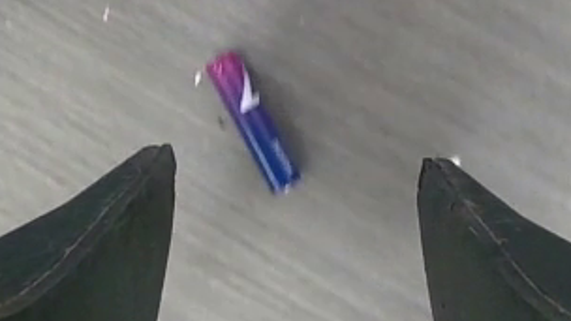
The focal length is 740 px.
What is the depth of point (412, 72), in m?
0.214
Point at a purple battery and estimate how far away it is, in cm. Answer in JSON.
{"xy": [226, 72], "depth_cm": 21.2}
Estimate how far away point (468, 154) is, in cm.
21.4
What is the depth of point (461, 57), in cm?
21.2
